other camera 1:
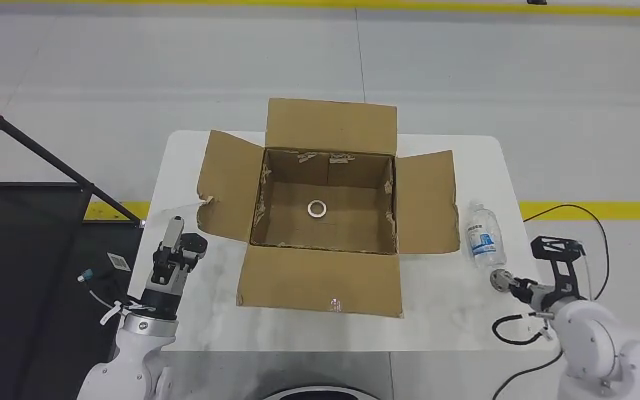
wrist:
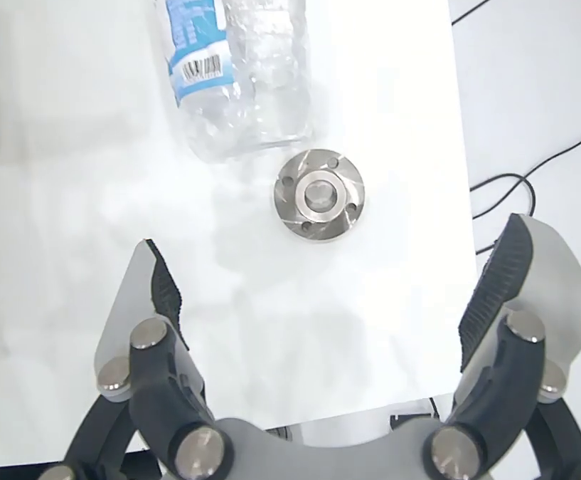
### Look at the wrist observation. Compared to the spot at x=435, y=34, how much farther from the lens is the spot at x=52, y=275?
The depth offset of the spot at x=52, y=275 relative to the spot at x=435, y=34 is 4.6 centimeters.

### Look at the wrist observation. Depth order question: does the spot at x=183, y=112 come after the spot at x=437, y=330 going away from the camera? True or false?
false

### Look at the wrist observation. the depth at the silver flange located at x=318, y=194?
Measured from the camera, the silver flange located at x=318, y=194 is 20.5 centimeters away.

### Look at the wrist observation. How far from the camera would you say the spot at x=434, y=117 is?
Along the camera's viewing axis, the spot at x=434, y=117 is 20.6 centimeters out.

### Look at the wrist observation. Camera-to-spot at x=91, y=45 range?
The scene depth at the spot at x=91, y=45 is 21.4 centimeters.

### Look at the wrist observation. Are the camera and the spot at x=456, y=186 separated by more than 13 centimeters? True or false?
true

